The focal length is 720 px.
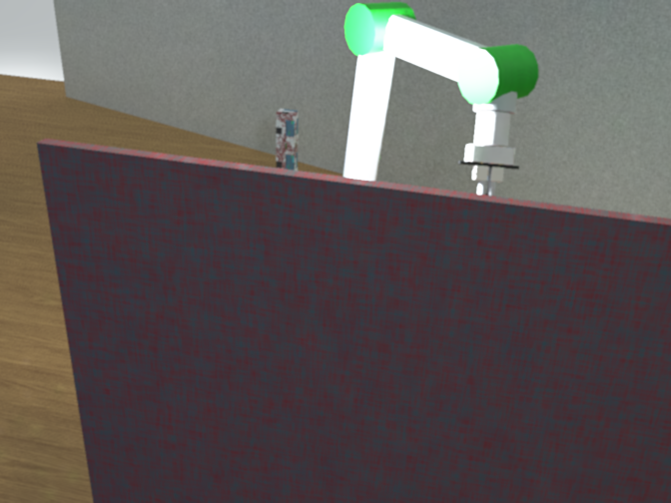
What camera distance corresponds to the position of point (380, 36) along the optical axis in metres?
1.432

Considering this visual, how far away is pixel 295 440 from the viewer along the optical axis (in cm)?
109.4

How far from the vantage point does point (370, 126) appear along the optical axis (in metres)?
1.564

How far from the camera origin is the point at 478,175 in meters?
1.339

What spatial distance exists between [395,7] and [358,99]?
0.203 meters

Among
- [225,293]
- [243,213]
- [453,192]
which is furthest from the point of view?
[225,293]

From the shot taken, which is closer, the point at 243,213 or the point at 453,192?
the point at 453,192

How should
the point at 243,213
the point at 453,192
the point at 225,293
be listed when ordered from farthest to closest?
1. the point at 225,293
2. the point at 243,213
3. the point at 453,192

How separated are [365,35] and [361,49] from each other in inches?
1.25

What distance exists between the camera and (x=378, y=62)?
1487 millimetres

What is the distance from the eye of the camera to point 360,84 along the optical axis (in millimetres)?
1525

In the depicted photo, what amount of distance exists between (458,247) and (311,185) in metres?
0.201

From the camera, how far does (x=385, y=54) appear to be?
1.480m

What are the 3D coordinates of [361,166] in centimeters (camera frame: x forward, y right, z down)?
(161.6, 6.0, -19.3)

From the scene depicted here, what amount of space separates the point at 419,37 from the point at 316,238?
0.637 m

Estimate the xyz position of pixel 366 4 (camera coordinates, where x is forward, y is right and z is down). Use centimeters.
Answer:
(144.2, 6.3, -49.7)

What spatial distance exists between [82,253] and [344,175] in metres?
0.749

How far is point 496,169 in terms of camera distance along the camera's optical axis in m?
1.339

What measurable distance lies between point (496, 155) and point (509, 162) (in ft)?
0.092

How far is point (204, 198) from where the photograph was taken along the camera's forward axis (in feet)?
3.110

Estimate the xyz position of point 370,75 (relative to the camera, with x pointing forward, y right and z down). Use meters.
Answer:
(1.503, 0.075, -0.370)
